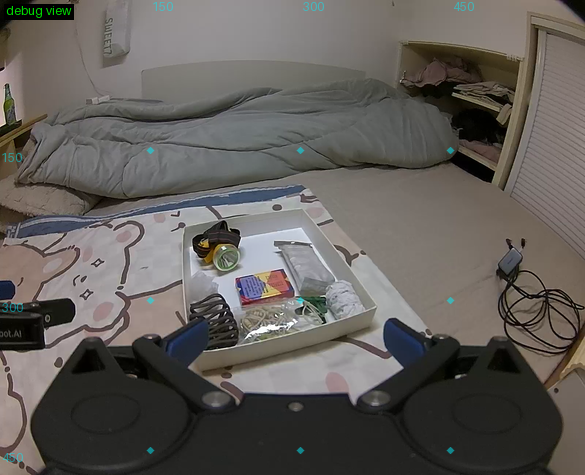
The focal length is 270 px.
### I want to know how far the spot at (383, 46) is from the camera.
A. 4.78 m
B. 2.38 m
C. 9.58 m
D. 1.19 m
D. 1.19 m

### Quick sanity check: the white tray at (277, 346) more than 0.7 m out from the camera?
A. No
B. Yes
A. No

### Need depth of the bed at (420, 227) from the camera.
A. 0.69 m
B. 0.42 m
A. 0.69 m

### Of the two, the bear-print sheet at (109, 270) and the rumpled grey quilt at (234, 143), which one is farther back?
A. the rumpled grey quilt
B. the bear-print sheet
A. the rumpled grey quilt

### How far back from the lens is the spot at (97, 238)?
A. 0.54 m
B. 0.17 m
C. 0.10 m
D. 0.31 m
A. 0.54 m

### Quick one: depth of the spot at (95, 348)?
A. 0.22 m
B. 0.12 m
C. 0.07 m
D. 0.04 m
C. 0.07 m

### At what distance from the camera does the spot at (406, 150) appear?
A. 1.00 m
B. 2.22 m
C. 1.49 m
A. 1.00 m

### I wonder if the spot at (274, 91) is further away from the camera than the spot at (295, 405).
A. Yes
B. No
A. Yes

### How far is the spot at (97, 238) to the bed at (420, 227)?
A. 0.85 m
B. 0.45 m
A. 0.85 m

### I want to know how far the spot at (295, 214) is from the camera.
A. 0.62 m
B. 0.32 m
A. 0.62 m

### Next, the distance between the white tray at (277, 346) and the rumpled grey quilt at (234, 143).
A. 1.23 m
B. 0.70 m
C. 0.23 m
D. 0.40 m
B. 0.70 m

